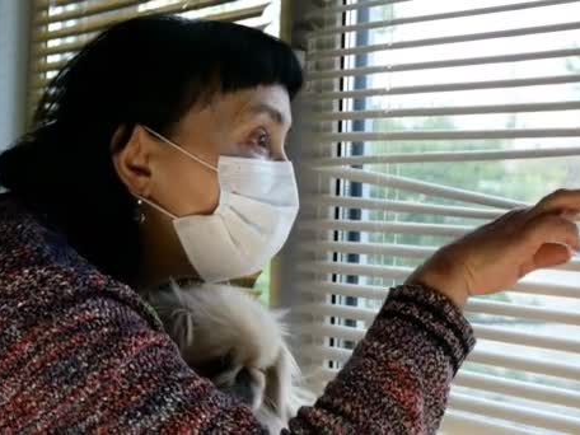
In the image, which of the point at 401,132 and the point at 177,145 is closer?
the point at 177,145

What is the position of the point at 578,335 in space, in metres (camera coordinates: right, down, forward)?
(0.35, 0.14, 1.06)

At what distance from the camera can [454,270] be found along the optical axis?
0.79 metres

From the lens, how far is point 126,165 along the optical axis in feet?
3.32

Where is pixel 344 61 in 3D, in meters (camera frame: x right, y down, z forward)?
(0.08, -0.23, 1.32)

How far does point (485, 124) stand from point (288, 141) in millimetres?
328

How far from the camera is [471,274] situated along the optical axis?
0.79 m

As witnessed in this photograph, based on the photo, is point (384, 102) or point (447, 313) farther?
point (384, 102)

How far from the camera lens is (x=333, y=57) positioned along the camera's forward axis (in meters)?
1.31

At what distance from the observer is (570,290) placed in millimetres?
1034

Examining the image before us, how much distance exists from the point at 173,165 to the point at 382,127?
0.36 m

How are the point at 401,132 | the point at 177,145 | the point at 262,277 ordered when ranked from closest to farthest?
the point at 177,145
the point at 401,132
the point at 262,277

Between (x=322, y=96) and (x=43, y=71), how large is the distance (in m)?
0.83

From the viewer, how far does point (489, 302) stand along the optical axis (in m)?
1.11

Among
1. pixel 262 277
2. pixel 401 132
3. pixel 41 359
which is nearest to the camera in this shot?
pixel 41 359

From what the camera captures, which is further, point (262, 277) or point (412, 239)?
point (262, 277)

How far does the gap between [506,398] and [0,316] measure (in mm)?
660

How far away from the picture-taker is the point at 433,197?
47.0 inches

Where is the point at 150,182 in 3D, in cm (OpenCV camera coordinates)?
(-16, -4, 102)

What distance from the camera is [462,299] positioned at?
2.57ft

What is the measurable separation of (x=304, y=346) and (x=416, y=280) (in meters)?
0.58

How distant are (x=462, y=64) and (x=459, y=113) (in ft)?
0.21

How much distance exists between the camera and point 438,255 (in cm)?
81
